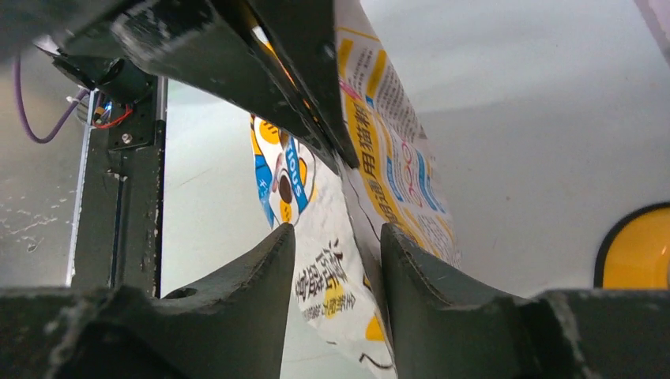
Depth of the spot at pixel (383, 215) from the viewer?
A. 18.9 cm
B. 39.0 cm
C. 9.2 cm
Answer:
A.
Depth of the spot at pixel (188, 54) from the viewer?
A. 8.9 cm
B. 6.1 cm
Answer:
A.
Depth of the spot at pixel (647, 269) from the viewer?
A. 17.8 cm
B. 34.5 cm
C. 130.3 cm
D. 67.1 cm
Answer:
B.
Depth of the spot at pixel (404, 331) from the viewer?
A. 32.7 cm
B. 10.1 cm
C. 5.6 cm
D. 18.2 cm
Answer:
B.
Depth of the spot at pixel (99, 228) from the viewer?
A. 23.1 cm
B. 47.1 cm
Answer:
B.
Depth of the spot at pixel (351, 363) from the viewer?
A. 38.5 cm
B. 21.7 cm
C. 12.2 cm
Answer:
A.
